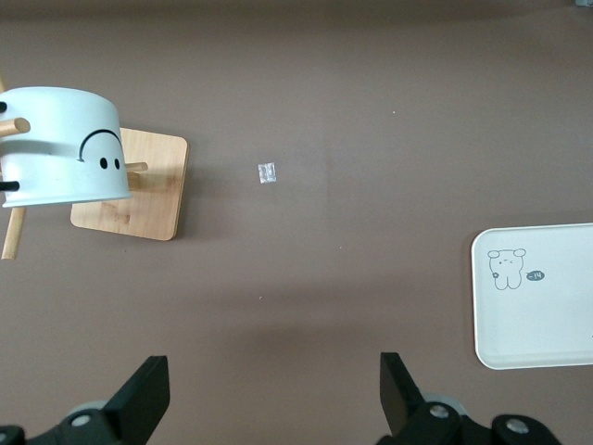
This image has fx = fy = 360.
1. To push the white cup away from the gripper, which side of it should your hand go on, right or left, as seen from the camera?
right
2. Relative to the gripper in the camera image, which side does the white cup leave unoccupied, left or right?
right
